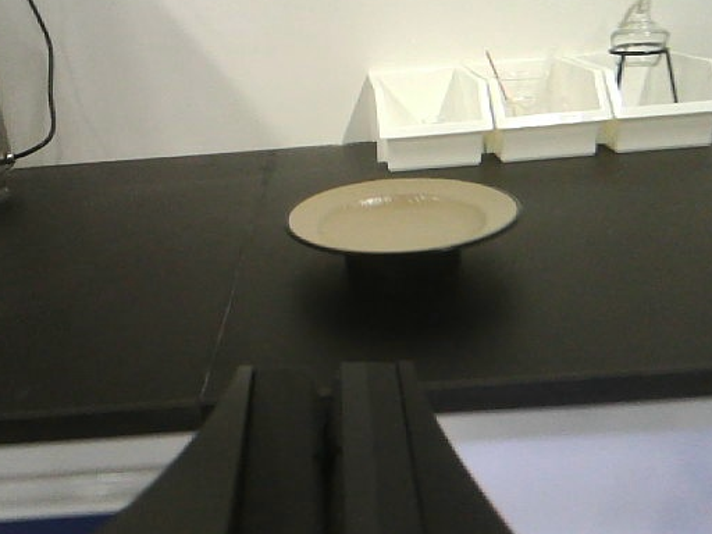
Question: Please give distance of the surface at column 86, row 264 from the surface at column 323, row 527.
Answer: Just about 70 centimeters.

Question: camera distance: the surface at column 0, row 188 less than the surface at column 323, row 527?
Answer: No.

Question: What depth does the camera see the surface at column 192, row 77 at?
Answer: It's about 111 centimeters away.

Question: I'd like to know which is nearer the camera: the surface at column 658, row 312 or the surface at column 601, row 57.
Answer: Should be the surface at column 658, row 312.

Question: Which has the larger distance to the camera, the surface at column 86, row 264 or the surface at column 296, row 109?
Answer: The surface at column 296, row 109, I'd say.

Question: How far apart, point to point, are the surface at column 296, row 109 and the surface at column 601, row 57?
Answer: Close to 50 centimeters.

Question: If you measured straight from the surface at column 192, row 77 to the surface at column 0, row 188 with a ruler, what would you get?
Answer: Roughly 35 centimeters in a straight line.

